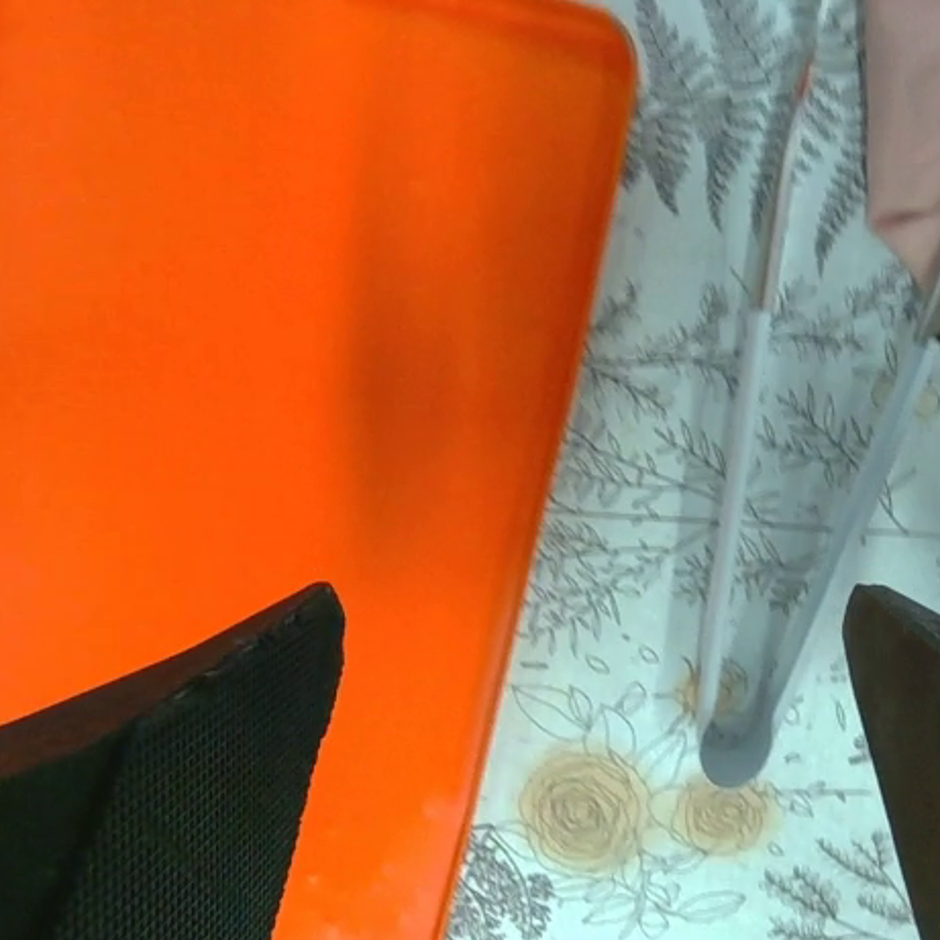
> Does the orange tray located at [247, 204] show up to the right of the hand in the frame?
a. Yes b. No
b
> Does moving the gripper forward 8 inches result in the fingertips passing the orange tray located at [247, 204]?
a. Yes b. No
a
